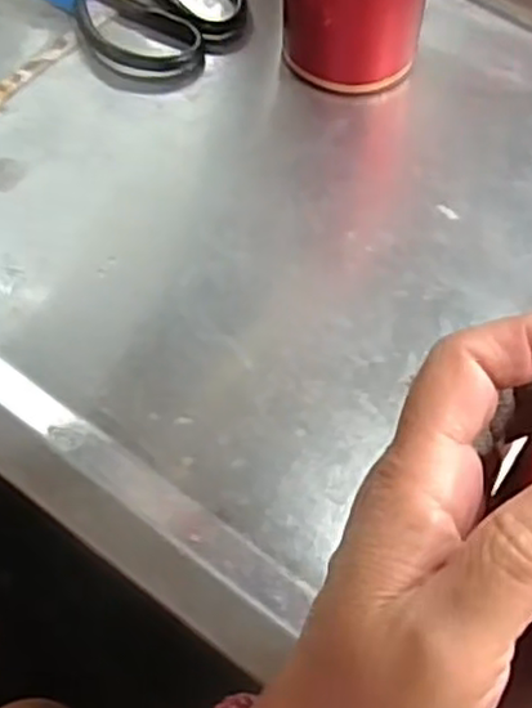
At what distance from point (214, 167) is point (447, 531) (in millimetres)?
346

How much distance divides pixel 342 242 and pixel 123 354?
0.14m

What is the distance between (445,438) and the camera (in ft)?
0.68

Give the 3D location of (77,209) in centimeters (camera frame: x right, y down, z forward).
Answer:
(-10.3, -7.9, 47.6)

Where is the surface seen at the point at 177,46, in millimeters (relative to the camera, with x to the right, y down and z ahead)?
(-55, -189, 540)

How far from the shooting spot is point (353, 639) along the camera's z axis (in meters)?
0.18

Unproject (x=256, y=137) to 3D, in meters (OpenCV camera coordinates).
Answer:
(-0.005, -0.128, 0.512)

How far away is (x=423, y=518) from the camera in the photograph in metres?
0.20

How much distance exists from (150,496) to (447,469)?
0.20m

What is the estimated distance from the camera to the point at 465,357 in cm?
21.1

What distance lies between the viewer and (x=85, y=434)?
39.4 cm

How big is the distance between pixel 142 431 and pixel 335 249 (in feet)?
0.49

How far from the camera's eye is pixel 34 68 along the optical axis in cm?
53.2

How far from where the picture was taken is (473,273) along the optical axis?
45.0 cm

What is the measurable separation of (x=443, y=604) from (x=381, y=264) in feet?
0.97

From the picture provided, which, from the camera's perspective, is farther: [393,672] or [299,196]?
[299,196]

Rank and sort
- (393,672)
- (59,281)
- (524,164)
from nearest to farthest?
(393,672) < (59,281) < (524,164)

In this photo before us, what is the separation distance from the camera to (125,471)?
38.4 cm

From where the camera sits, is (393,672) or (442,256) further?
(442,256)

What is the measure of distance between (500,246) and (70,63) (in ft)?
0.93

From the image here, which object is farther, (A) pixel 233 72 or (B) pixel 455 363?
(A) pixel 233 72

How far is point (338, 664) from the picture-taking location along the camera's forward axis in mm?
187

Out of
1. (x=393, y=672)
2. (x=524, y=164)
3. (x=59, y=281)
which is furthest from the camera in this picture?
(x=524, y=164)
